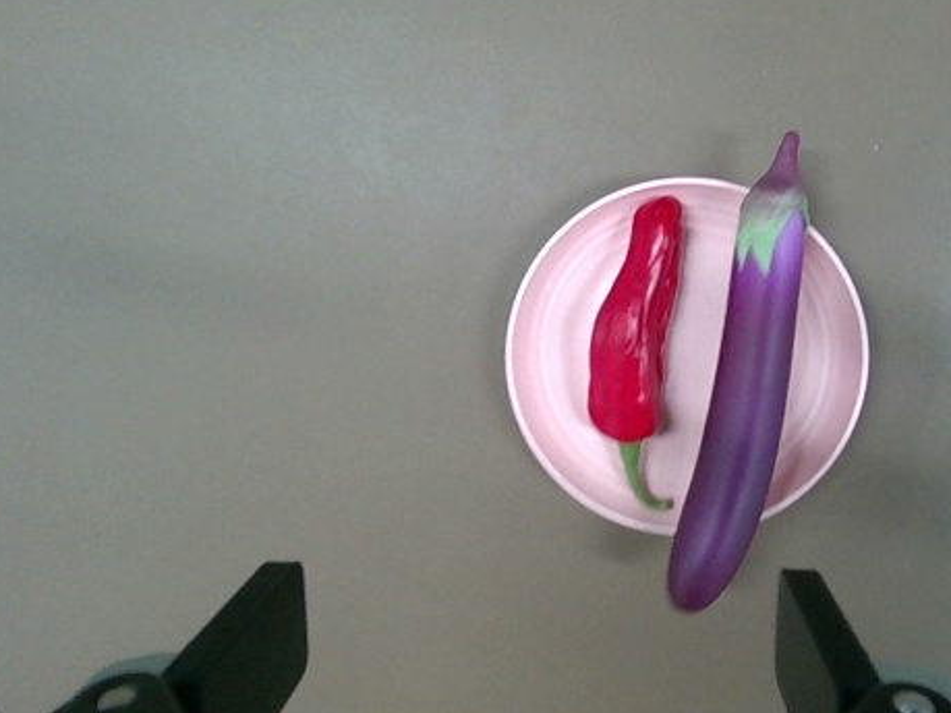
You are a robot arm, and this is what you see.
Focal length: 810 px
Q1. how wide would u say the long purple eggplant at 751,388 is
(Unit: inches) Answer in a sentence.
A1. A gripper closing on the long purple eggplant at 751,388 needs an opening of about 1.4 in.

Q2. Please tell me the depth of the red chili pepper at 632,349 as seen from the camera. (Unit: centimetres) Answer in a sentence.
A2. Looking through the camera, the red chili pepper at 632,349 is about 42.9 cm away.

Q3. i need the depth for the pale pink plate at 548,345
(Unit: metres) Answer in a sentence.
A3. The range from the camera to the pale pink plate at 548,345 is 0.460 m.

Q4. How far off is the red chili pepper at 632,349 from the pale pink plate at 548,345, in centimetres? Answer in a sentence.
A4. The straight-line distance between the pale pink plate at 548,345 and the red chili pepper at 632,349 is 5.6 cm.

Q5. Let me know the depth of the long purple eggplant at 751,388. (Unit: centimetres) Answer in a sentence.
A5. The depth of the long purple eggplant at 751,388 is 40.7 cm.

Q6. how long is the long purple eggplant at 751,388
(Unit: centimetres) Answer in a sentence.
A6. Measured end to end, the long purple eggplant at 751,388 is approximately 25.0 cm.

